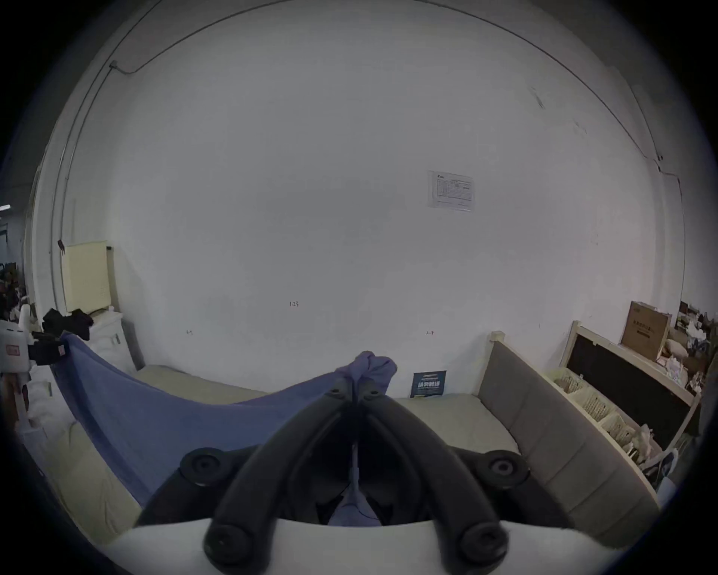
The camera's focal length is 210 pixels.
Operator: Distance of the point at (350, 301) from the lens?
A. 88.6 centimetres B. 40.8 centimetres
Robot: A
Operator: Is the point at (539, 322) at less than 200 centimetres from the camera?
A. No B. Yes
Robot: B
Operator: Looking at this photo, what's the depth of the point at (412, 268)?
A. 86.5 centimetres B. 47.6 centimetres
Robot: A
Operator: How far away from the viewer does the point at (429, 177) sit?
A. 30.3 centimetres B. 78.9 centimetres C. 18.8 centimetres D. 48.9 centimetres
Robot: B
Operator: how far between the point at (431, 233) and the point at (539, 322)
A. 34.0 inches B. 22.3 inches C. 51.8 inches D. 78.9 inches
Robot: A
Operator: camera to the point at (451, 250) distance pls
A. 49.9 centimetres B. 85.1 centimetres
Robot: B
